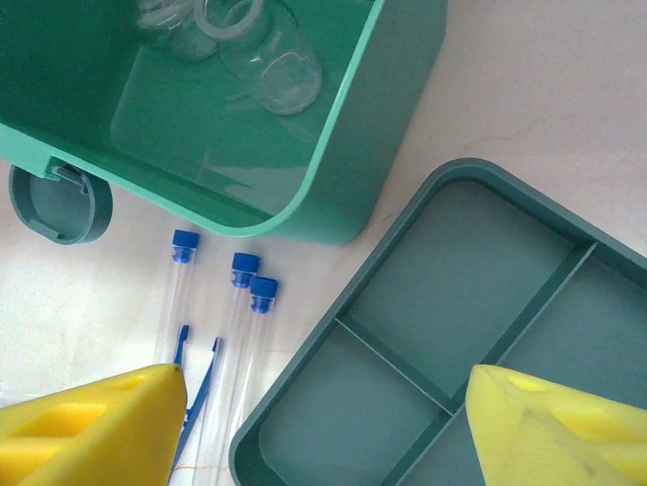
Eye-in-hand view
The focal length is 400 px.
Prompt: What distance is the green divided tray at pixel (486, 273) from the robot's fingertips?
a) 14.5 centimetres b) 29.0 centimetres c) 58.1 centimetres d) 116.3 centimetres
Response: a

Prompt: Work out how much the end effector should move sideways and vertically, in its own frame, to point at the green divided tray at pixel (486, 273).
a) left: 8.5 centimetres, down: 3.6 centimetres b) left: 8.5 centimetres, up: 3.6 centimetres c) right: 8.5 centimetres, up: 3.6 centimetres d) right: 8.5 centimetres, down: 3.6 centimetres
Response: d

